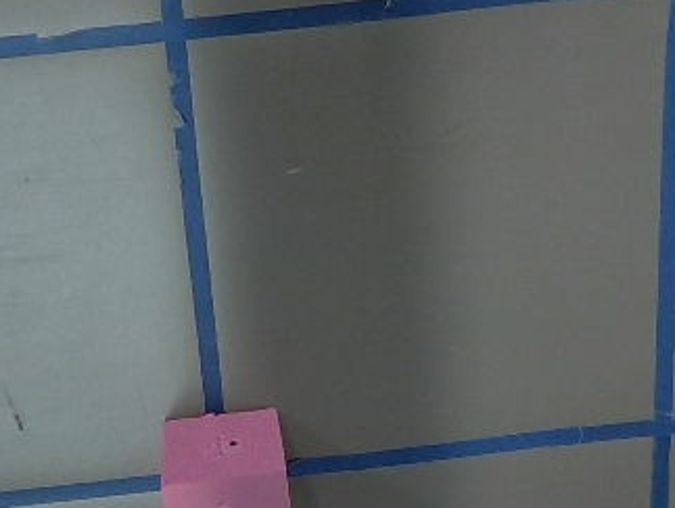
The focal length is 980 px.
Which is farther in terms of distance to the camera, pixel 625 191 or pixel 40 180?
pixel 625 191

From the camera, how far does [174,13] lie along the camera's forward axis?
0.441m

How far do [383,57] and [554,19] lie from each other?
8.3cm

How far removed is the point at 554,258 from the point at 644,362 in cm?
8.5

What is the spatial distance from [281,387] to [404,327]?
0.239 ft

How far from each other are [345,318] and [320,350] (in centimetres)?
2.2

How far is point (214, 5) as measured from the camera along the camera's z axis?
443mm

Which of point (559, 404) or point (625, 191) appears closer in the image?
point (625, 191)

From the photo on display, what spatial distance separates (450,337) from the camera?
53.3 cm

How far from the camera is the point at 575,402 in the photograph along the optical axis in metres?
0.560

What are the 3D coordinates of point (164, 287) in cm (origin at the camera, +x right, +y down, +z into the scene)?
(-8.7, 1.7, 48.8)

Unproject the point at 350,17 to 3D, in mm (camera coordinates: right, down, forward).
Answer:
(6, -111, 455)

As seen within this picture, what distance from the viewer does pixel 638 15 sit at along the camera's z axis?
47.7 centimetres

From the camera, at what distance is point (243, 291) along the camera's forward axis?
0.501 meters

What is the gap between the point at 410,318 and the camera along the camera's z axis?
525 millimetres

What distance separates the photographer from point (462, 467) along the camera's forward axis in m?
0.560

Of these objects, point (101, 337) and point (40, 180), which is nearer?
point (40, 180)

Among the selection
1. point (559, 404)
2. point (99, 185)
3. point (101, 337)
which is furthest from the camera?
point (559, 404)

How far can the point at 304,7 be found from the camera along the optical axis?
450 millimetres

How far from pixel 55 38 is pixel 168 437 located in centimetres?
20.4

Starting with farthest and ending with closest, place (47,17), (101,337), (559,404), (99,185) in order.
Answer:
(559,404) → (101,337) → (99,185) → (47,17)

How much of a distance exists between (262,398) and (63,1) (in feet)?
0.756

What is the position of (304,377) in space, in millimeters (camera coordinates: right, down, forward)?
(-18, 65, 527)
